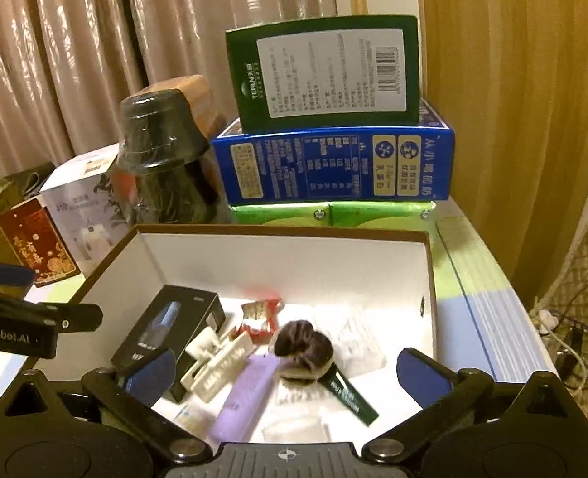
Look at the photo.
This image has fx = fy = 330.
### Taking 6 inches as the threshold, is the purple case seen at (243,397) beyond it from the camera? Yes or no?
yes

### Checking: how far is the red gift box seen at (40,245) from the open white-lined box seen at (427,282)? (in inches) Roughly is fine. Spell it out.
twenty-three inches

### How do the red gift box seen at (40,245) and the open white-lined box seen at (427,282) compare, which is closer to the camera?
the open white-lined box

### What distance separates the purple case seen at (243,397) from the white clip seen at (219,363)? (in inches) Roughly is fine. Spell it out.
two inches

